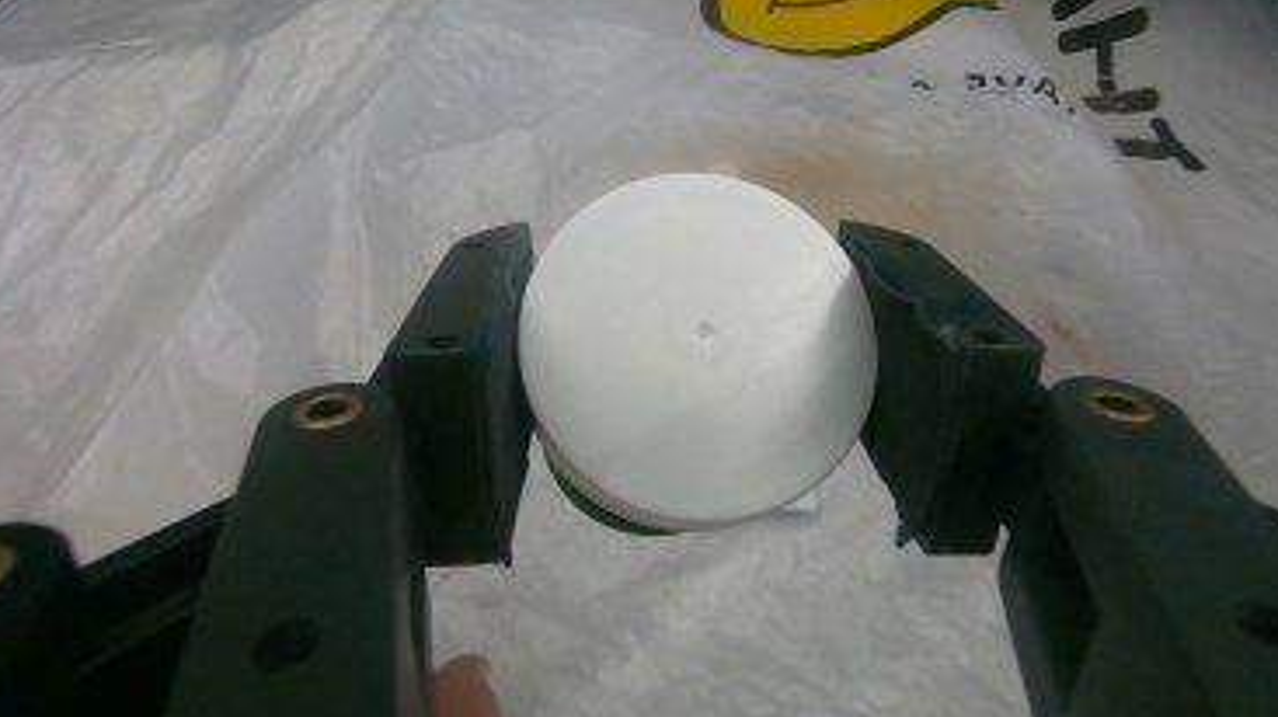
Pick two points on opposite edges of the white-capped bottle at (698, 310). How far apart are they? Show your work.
Physical span ≈ 4.7 cm
Edges: (698, 175), (698, 530)
Span in pixels = 530 - 175 = 355 px
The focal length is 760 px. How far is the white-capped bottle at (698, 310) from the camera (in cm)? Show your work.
Depth = focal length * physical span / span in pixels = 760 * 4.7 / 355 = 10.1 cm
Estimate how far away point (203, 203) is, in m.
0.258
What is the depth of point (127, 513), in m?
0.189
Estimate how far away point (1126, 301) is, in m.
0.271
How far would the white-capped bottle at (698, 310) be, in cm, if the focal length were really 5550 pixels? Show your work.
Depth = focal length * physical span / span in pixels = 5550 * 4.7 / 355 = 73.5 cm
